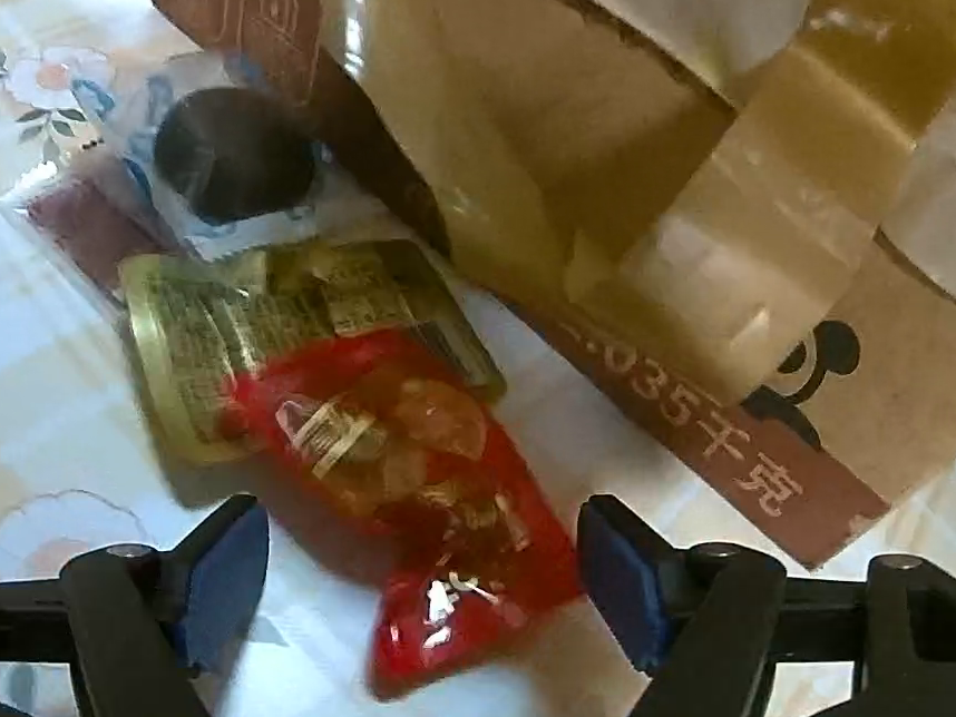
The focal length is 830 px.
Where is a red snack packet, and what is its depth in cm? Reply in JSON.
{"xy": [368, 419], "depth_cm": 15.2}
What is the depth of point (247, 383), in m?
0.177
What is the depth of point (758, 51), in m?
0.134
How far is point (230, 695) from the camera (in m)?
0.146
